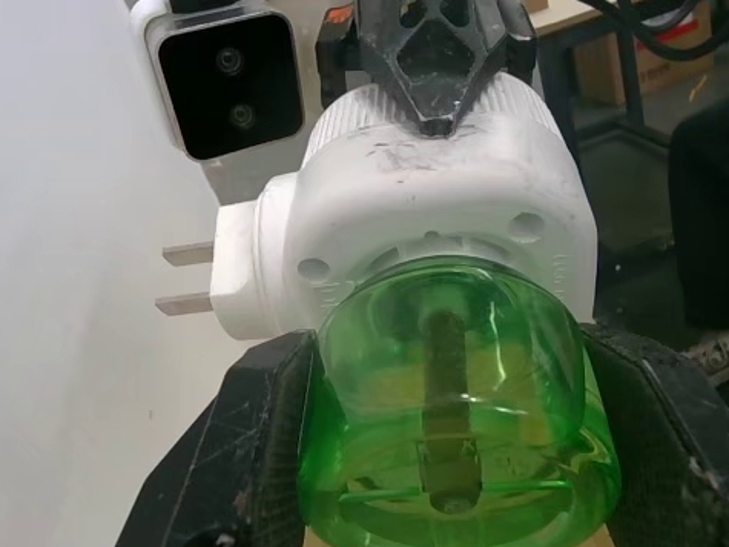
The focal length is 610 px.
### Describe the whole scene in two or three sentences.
A black gripper holds a white plug-in device with two flat metal prongs and a translucent green bottle of liquid attached to it. A pale, plain surface fills the left side, with a black-faced, white-edged device with two round lenses near the top. In the background on the right are a table, dark cables and a cardboard box.

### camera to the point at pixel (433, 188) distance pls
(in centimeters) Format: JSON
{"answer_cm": 9.5}

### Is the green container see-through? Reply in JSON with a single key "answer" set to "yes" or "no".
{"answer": "yes"}

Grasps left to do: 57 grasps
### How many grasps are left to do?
57 grasps

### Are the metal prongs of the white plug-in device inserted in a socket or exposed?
The prongs are exposed and not inserted in a socket.

